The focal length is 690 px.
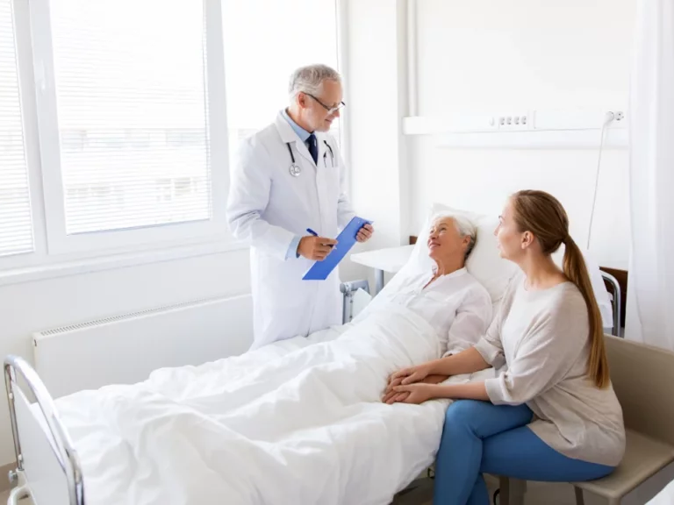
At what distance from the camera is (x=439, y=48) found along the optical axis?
11.3ft

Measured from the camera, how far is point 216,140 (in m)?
3.49

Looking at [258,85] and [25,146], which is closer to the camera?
[25,146]

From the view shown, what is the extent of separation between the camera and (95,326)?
9.92 ft

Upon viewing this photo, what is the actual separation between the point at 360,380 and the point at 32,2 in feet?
6.87

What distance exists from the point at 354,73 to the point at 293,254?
5.43 ft

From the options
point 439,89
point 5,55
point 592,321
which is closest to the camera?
point 592,321

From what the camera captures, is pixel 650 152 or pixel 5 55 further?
pixel 5 55

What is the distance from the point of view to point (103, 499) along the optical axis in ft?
5.41

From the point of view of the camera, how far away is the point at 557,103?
9.45ft

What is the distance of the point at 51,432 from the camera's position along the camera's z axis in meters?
1.76

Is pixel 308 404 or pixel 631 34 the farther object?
pixel 631 34

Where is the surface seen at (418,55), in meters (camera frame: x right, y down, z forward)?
(0.43, -1.04, 3.59)

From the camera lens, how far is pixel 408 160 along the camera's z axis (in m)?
3.72

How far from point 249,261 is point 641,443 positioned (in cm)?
212

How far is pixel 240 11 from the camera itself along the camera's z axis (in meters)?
3.55

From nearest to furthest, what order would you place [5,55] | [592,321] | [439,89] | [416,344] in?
[592,321]
[416,344]
[5,55]
[439,89]

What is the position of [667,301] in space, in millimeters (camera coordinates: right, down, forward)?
(1075, 158, 2178)

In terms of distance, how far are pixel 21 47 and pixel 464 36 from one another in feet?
6.46

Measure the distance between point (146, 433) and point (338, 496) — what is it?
52 centimetres

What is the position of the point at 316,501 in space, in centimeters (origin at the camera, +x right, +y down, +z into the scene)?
(-5, 64, 177)

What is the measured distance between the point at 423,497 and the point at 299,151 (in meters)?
1.49

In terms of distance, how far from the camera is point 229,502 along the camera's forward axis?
63.7 inches
